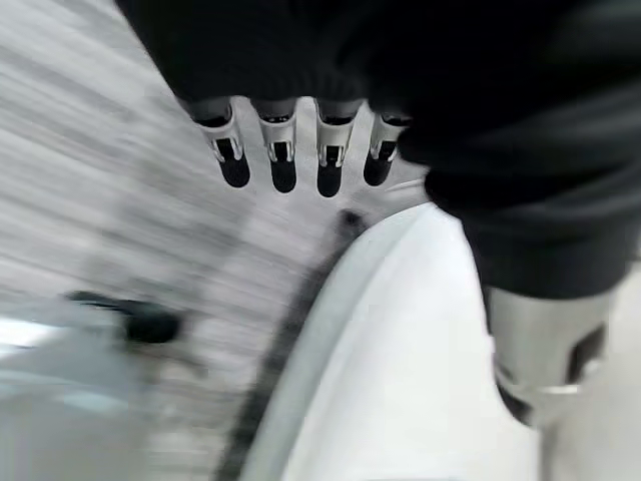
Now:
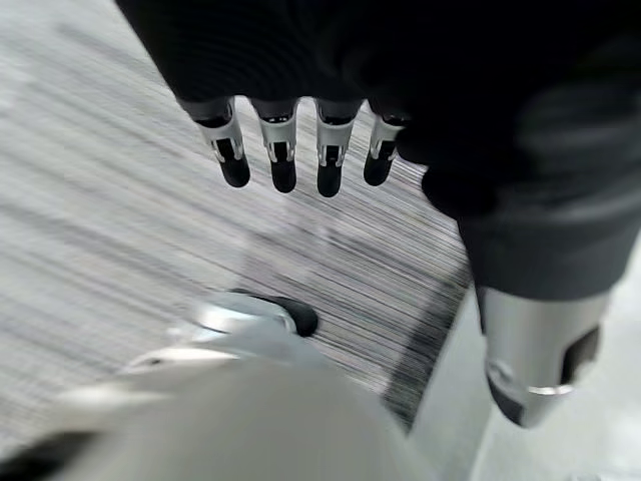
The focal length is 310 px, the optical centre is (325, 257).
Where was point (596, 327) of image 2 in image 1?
on the gripper
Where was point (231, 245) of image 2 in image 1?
[73, 247]
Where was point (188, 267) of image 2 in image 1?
[16, 276]
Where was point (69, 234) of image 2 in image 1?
out of view
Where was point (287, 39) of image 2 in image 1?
on the gripper
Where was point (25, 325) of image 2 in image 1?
out of view
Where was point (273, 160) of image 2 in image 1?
on the gripper
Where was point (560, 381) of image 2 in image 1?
on the gripper
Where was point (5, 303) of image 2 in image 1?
out of view
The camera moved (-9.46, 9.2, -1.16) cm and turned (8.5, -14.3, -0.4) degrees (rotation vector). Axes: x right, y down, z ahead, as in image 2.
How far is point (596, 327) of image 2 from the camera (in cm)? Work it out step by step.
In image 1: it moves with the camera, so can't triangulate
Depth: about 7.3 cm
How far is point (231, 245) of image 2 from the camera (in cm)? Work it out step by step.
In image 1: (73, 247)
Lens distortion: small
With the camera's turn undone = (73, 247) rotated by (-8.5, 14.3, 0.4) degrees = (181, 290)
Parallax in x = 181 - 231 = -50 px
Pixels from centre = 181 - 325 = -144 px
Depth = (focal length * move right - pixels from centre * move ahead) / parallax = (310 * (-9.46) - (-144) * (-1.16)) / (-50) = (-2932.6 - 167.04) / (-50) = -3099.64 / (-50) = 62.0 cm
